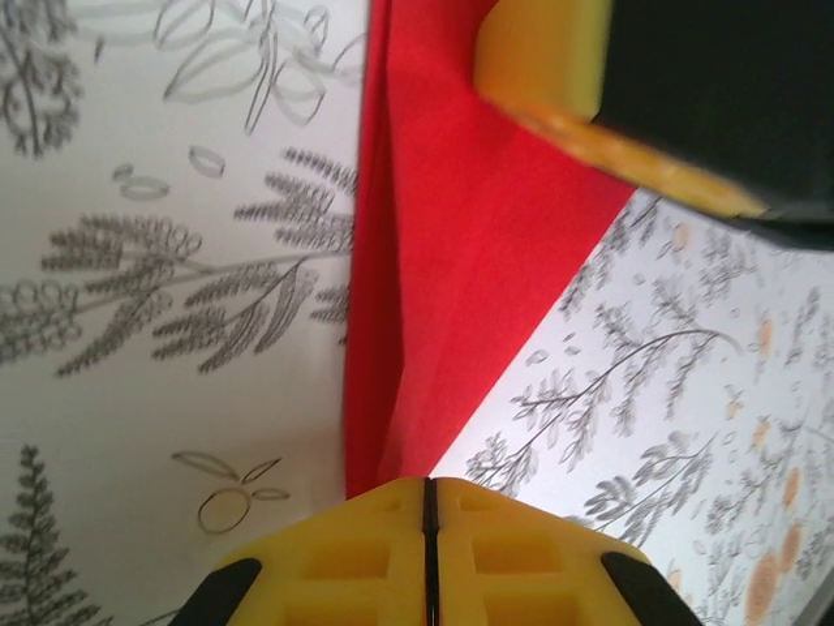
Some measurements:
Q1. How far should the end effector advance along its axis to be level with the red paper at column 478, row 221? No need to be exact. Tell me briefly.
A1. I'd say 4 cm.

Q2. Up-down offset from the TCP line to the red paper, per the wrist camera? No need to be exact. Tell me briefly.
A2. Looks like 4 cm up.

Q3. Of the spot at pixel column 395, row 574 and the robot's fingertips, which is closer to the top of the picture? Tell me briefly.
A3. The robot's fingertips are closer to the top edge than the spot at pixel column 395, row 574.

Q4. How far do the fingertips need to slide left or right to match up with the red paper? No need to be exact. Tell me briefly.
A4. It's 1 cm to the right.

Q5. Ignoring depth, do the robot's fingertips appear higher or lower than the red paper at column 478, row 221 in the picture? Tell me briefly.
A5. The robot's fingertips are lower in the picture.

